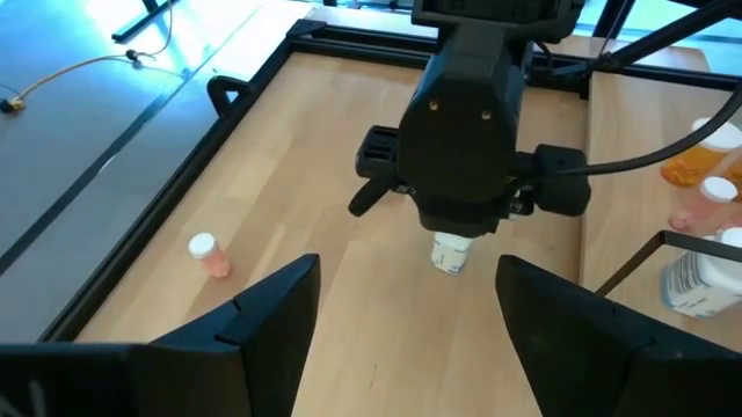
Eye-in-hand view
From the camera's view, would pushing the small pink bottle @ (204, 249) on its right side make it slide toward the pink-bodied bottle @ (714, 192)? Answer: No.
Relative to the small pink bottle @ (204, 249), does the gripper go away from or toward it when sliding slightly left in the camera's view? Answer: Toward.
